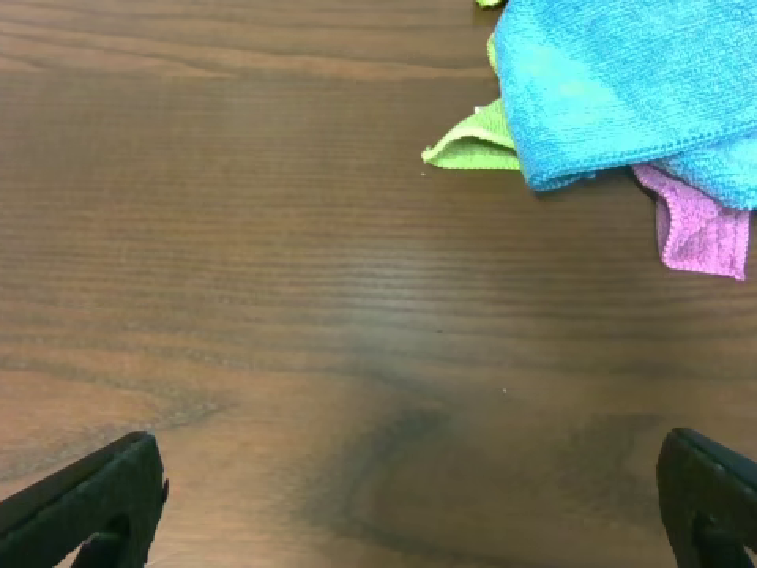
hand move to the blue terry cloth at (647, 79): Right by 100 millimeters, up by 60 millimeters, forward by 154 millimeters.
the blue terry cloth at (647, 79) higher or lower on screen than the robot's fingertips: Higher.
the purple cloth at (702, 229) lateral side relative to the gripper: Right.
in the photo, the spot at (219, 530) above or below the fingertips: Below.
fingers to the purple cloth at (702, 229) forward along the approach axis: 139 millimeters.
